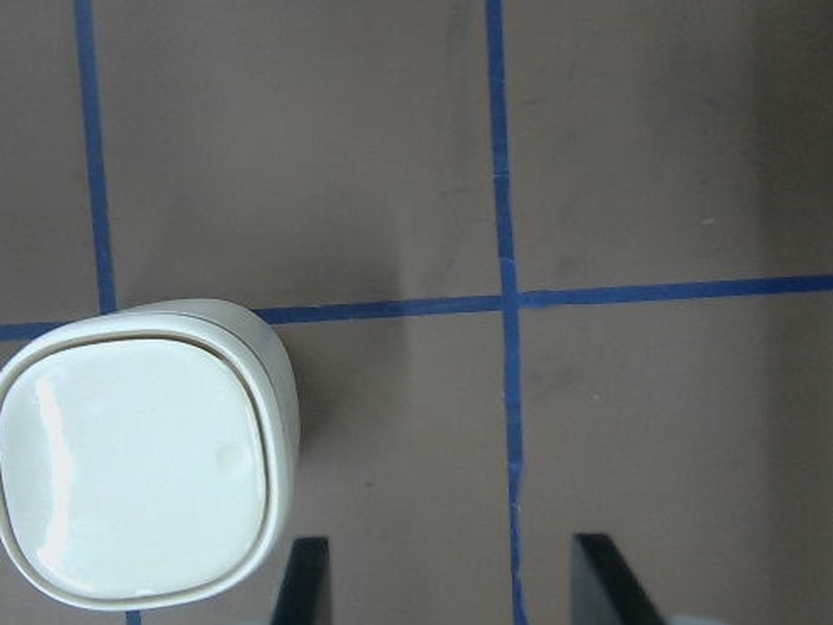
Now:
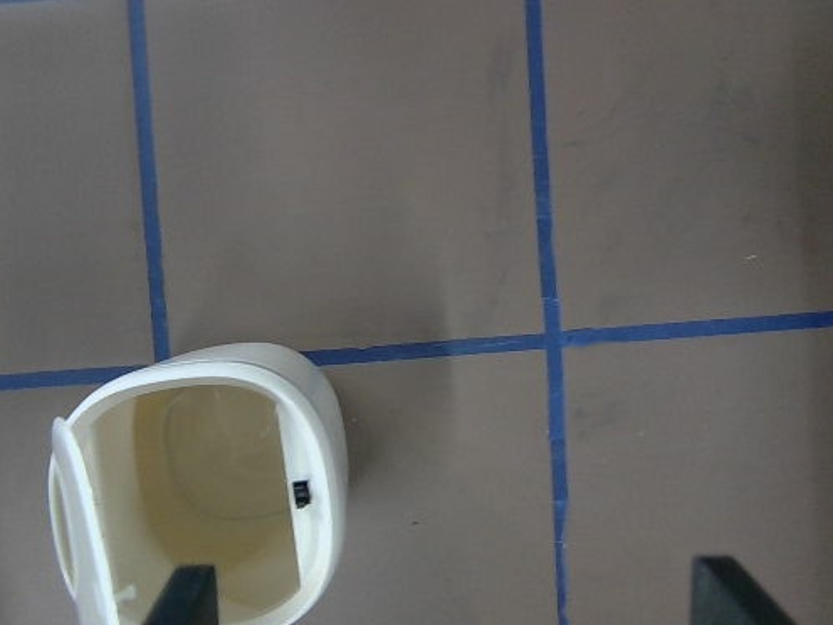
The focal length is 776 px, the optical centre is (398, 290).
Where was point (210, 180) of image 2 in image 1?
[159, 131]
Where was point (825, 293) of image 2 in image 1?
[780, 258]
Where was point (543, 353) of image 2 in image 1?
[499, 315]
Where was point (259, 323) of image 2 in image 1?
[209, 280]
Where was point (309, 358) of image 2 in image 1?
[260, 316]
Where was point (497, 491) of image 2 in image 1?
[451, 453]
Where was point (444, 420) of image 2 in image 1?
[397, 381]
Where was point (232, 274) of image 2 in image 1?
[181, 229]
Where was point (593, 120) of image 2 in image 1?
[554, 77]
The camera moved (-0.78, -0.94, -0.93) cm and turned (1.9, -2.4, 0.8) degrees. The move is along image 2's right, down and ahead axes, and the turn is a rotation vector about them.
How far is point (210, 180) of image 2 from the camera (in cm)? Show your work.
Same point in image 1: (159, 131)
Lens distortion: small
With the camera's turn undone = (159, 131) rotated by (-1.9, 2.4, -0.8) degrees = (194, 162)
Disparity in y = 162 - 180 = -18 px
Pixels from centre = 162 - 290 = -128 px
Depth = (focal length * move down - pixels from centre * move ahead) / disparity = (776 * (-0.94) - (-128) * (-0.93)) / (-18) = (-729.44 - 119.04) / (-18) = -848.48 / (-18) = 47.1 cm
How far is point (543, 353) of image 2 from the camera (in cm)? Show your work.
Same point in image 1: (499, 315)
Lens distortion: small
With the camera's turn undone = (499, 315) rotated by (-1.9, 2.4, -0.8) degrees = (533, 339)
Disparity in y = 339 - 353 = -14 px
Pixels from centre = 339 - 290 = 49 px
Depth = (focal length * move down - pixels from centre * move ahead) / disparity = (776 * (-0.94) - 49 * (-0.93)) / (-14) = (-729.44 - (-45.57)) / (-14) = -683.87 / (-14) = 48.8 cm
